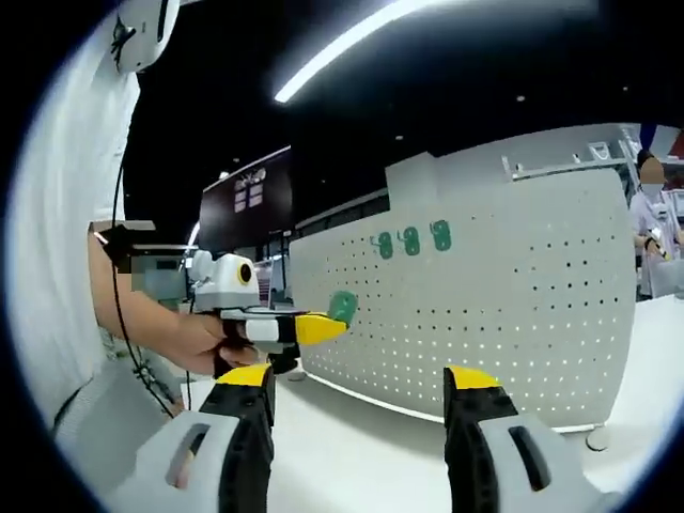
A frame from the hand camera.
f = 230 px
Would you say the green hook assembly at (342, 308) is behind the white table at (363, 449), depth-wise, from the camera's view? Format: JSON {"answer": false}
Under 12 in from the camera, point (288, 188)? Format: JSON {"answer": false}
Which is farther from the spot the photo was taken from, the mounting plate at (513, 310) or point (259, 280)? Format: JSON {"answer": "point (259, 280)"}
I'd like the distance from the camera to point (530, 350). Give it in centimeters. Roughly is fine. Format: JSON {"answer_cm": 22}
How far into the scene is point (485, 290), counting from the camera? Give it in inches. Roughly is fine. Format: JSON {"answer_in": 11}
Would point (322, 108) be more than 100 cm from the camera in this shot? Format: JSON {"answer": true}
